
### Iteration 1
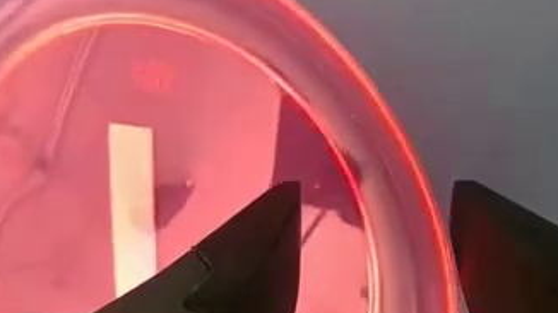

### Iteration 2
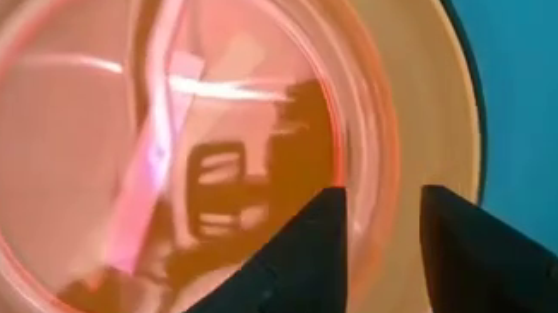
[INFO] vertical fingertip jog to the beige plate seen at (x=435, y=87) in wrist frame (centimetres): up 0.6
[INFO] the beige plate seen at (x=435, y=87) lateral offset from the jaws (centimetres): right 2.3
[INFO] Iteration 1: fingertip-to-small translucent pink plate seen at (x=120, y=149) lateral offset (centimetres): left 5.7
